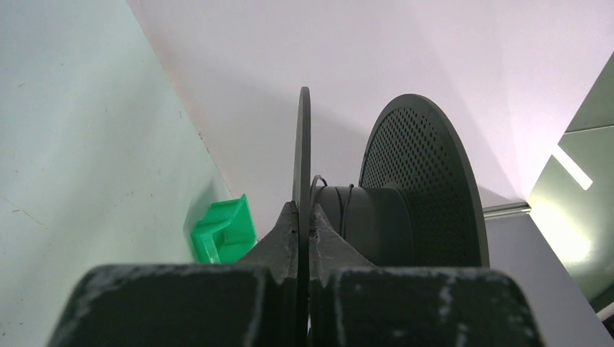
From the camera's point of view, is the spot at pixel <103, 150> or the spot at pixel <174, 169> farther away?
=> The spot at pixel <174, 169>.
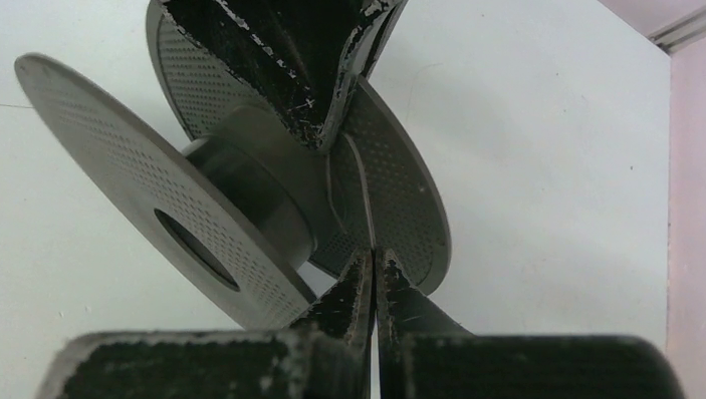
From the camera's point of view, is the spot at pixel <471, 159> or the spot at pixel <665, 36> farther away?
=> The spot at pixel <665, 36>.
